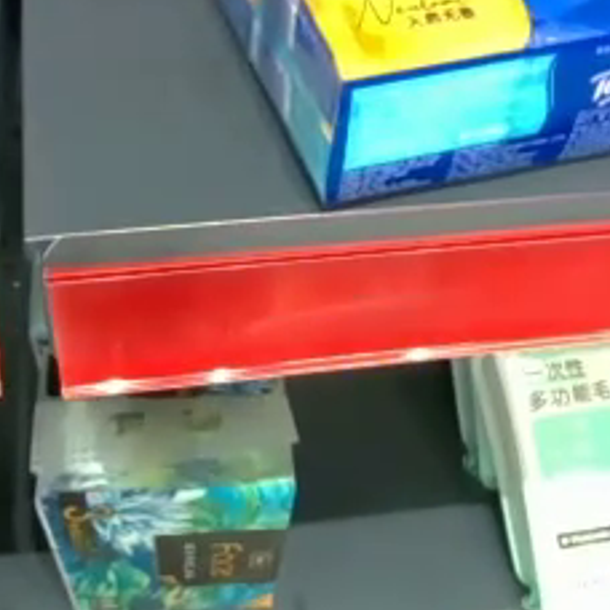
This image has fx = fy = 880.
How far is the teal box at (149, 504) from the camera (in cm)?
45.2
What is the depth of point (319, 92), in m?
0.228
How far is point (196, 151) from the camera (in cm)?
26.3
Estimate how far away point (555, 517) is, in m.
0.613
